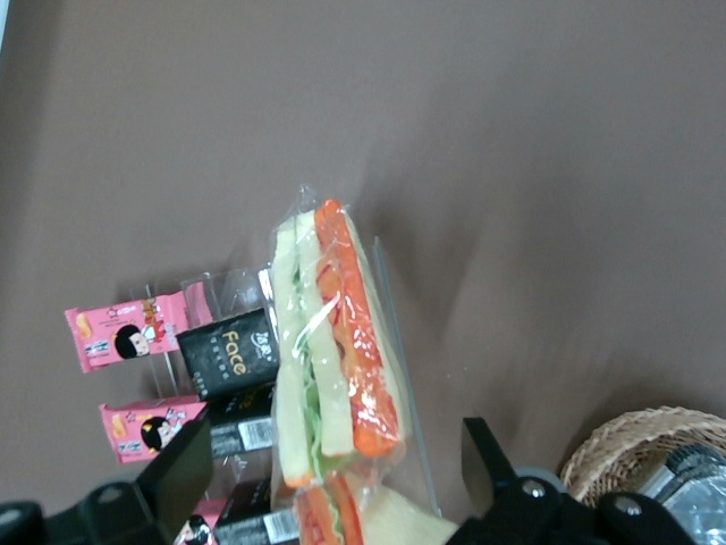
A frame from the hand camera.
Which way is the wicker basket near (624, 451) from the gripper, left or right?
right

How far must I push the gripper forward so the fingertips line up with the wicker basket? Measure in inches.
7.7

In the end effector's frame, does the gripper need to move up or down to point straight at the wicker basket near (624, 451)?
down

